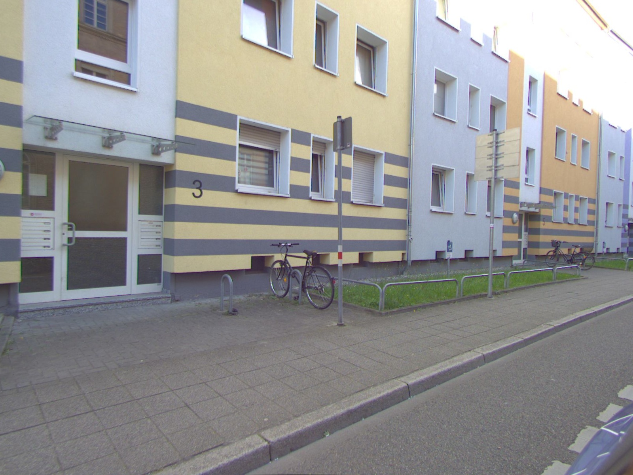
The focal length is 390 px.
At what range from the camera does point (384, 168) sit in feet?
33.8

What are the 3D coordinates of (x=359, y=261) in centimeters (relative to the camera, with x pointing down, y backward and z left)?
(60, -1038, -113)

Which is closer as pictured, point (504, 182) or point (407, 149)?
point (407, 149)

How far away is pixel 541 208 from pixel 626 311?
9792mm

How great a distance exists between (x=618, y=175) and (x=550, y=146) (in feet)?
30.6

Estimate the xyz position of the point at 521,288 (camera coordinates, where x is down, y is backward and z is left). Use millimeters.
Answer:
(1196, -9846, -4995)

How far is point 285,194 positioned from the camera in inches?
316

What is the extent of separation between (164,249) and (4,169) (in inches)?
101

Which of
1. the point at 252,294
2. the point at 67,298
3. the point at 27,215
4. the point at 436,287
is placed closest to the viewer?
the point at 27,215

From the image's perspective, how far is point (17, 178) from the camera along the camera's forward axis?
492cm

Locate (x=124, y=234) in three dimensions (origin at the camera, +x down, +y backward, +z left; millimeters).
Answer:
(-40, -6275, 3138)

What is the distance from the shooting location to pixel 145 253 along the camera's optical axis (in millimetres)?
6552

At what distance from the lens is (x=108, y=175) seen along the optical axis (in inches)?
295

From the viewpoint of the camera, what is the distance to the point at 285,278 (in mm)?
7334

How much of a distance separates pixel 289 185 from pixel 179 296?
307 centimetres

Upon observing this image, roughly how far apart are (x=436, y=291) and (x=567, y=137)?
590 inches

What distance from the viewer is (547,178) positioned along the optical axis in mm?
17115

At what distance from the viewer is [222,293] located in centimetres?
612

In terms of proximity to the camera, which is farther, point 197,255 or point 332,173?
point 332,173

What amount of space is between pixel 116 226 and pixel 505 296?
7772mm

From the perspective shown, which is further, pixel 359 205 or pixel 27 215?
pixel 359 205

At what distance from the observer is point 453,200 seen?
12.7 m

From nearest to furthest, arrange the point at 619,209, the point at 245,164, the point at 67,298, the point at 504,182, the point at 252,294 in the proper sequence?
1. the point at 67,298
2. the point at 252,294
3. the point at 245,164
4. the point at 504,182
5. the point at 619,209
